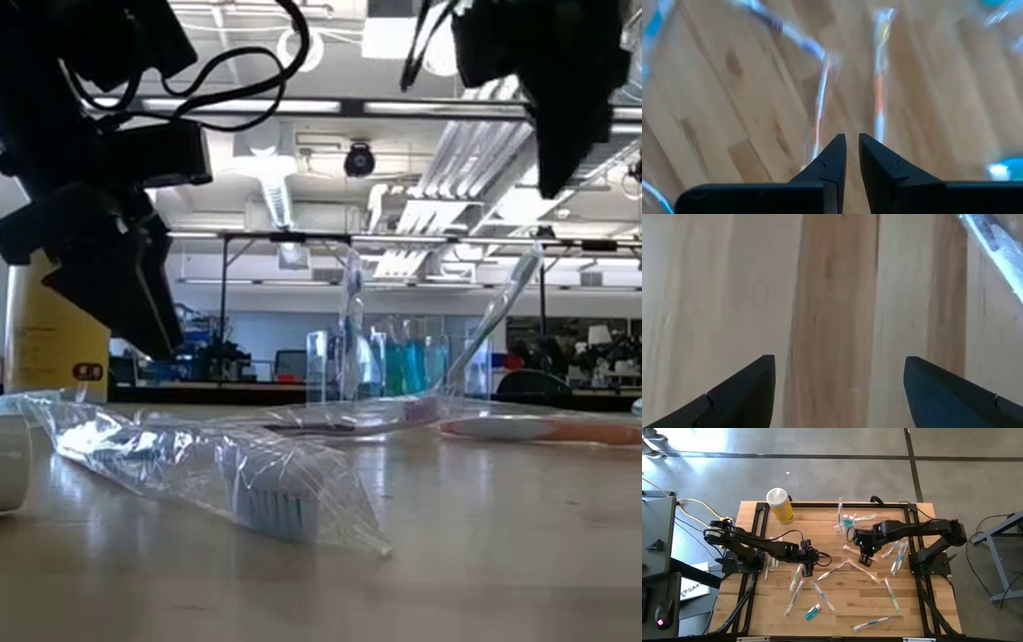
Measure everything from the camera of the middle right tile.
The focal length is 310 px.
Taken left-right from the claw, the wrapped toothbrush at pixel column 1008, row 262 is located 3.2 in right.
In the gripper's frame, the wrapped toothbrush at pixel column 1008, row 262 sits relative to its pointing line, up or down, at 1.3 in up.
